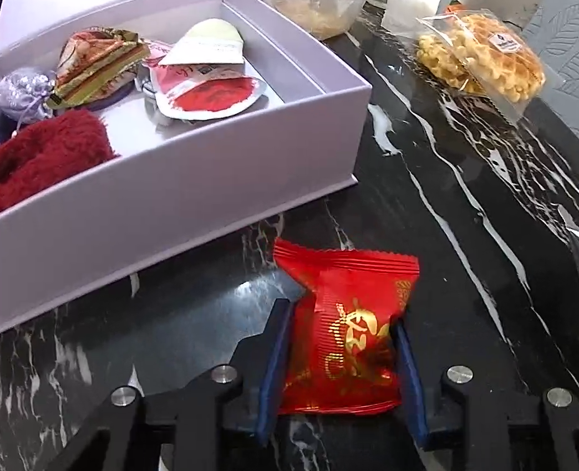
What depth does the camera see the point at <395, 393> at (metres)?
Approximately 0.102 meters.
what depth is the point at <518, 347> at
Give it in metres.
Roughly 0.123 meters from the viewpoint.
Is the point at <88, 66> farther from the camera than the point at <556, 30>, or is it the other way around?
Farther: the point at <556, 30>
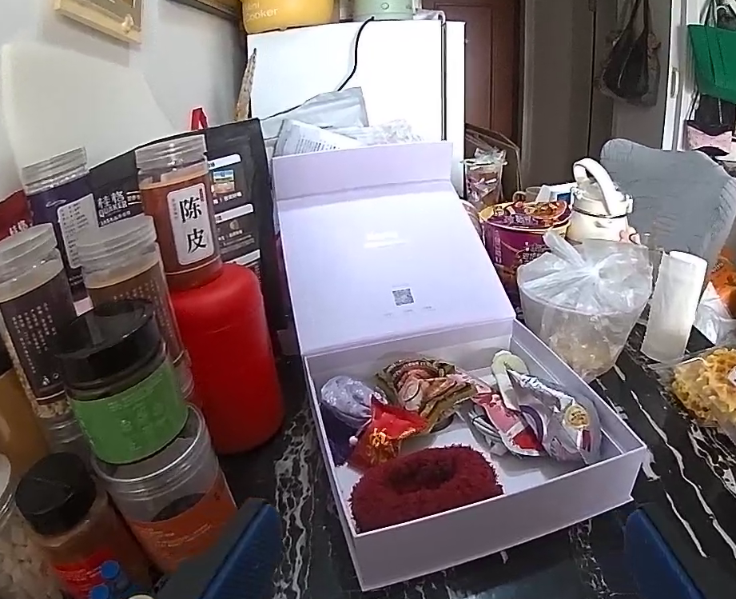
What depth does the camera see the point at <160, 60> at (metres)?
Approximately 0.727 meters.
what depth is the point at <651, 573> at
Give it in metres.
Roughly 0.080 meters from the viewpoint.
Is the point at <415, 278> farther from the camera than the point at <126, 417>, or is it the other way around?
Farther: the point at <415, 278>
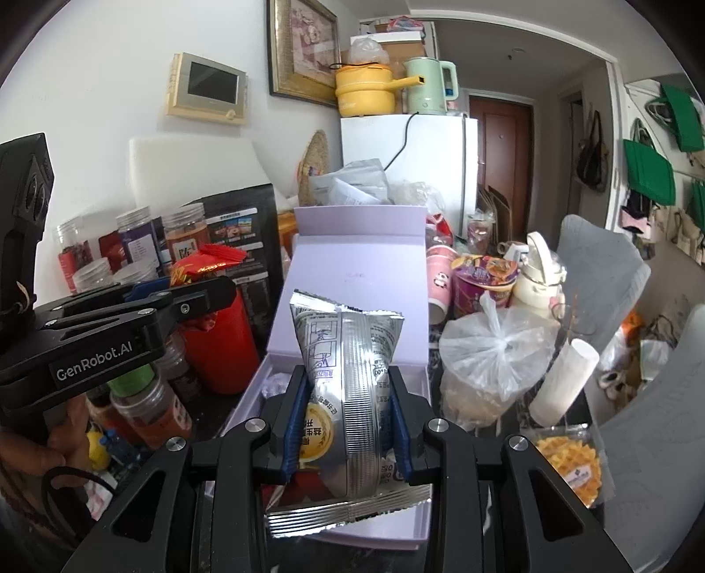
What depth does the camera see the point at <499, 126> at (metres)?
Approximately 2.632 meters.
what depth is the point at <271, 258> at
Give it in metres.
Roughly 0.420 meters from the viewpoint.
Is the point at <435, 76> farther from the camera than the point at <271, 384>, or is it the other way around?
Farther: the point at <435, 76>
